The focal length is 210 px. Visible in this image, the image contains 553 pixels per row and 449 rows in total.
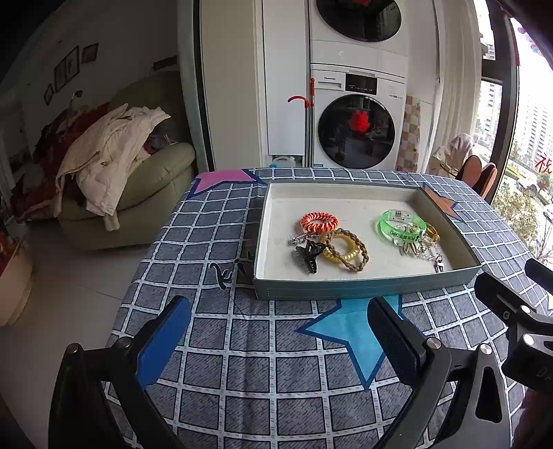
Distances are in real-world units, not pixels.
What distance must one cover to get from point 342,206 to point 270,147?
1090mm

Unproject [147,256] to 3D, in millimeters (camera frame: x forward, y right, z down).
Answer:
(268, -192, 29)

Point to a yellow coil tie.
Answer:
(340, 255)

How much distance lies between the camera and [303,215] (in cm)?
32.6

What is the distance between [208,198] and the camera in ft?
1.286

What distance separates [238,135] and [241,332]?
973 mm

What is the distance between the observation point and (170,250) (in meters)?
0.279

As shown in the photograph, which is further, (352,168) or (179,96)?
(352,168)

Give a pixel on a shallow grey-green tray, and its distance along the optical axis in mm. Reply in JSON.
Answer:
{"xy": [345, 288], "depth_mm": 195}

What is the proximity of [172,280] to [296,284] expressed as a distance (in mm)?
157

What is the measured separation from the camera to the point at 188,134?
1.024m

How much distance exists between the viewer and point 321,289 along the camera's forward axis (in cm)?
19.7

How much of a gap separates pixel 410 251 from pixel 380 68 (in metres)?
1.214

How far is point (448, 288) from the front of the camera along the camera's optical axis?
0.204 m

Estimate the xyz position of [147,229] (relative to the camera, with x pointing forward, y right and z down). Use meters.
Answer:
(0.874, -0.622, -0.033)

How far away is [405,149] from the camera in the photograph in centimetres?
118.5

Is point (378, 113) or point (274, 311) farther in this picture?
point (378, 113)

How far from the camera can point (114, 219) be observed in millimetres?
771

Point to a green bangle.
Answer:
[401,226]

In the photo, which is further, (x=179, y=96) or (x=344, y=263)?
(x=179, y=96)

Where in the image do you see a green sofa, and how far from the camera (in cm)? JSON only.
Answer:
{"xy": [138, 193], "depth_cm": 75.4}

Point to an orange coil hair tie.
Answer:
(319, 222)
